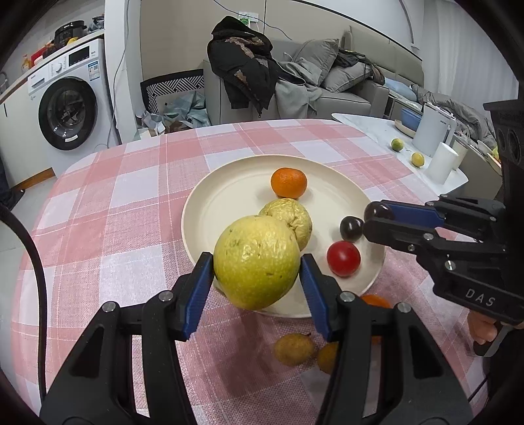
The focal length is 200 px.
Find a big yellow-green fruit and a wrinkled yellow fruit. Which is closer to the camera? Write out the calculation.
Big yellow-green fruit: at (256, 262), depth ≈ 9.3 cm
Wrinkled yellow fruit: at (290, 217), depth ≈ 15.2 cm
Depths: 9.3 < 15.2
Closer: big yellow-green fruit
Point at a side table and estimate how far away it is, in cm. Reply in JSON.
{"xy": [377, 131], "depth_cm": 71.7}
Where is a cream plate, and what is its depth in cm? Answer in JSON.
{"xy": [229, 196], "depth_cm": 22.0}
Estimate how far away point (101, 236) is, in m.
0.17
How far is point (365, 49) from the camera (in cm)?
145.0
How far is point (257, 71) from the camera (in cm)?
79.9
